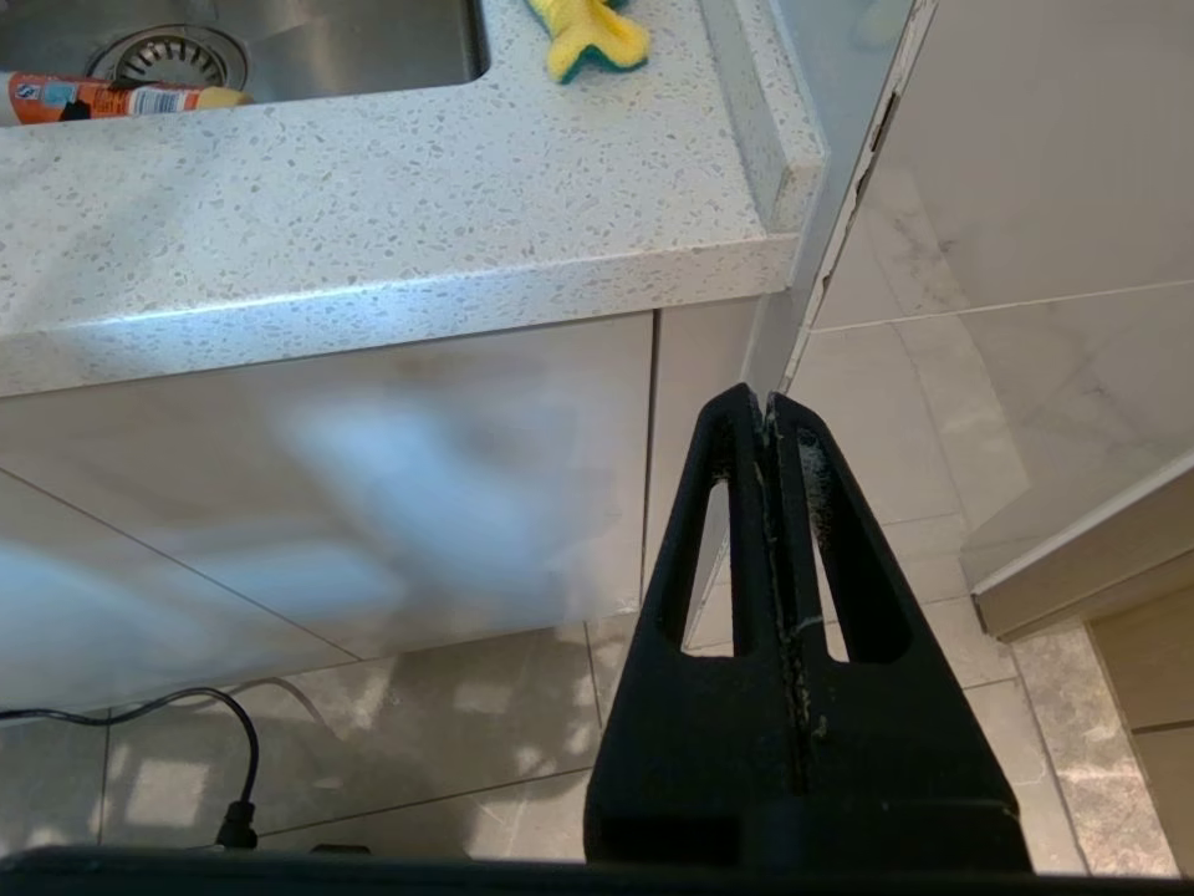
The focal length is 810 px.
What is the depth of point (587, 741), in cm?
105.2
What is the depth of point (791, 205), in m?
0.315
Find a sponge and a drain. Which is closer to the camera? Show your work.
Sponge: pixel (607, 39), depth ≈ 34.5 cm
Drain: pixel (180, 54), depth ≈ 65.7 cm
Compare the depths: 34.5 < 65.7
Answer: sponge
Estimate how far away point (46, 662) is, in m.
0.759
